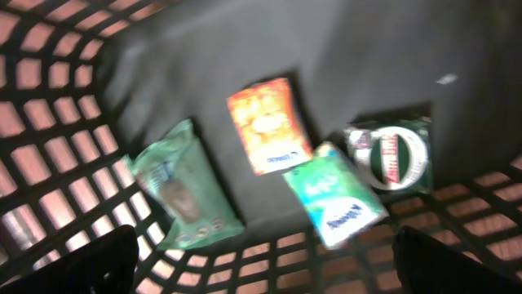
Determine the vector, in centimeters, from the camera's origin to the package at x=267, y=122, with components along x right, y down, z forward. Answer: (0.4, -2.1, 22.2)
